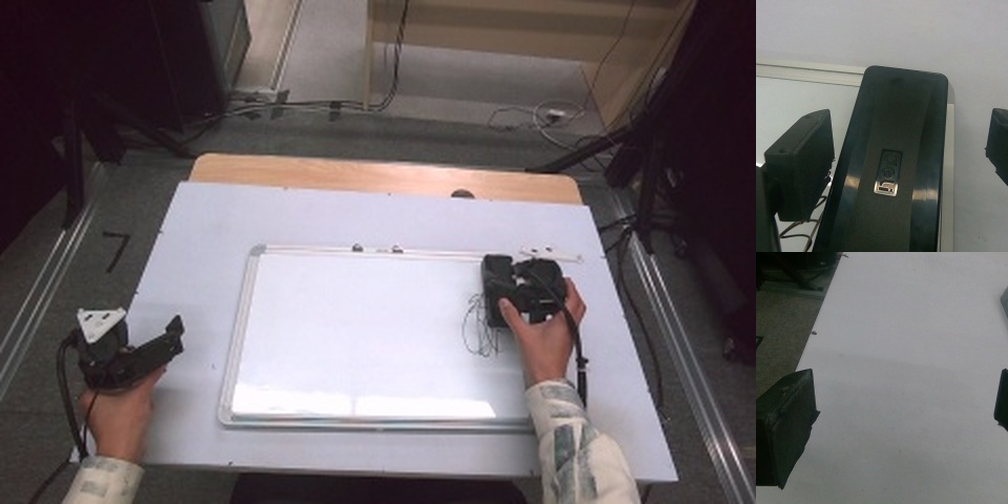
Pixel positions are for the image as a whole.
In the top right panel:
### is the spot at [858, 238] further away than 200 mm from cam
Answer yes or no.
no

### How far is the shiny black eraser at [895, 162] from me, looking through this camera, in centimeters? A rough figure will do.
11

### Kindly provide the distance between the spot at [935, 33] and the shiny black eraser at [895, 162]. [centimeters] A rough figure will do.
15

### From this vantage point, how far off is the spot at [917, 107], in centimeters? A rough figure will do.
12

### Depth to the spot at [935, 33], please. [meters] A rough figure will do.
0.20

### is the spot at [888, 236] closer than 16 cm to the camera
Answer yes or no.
yes

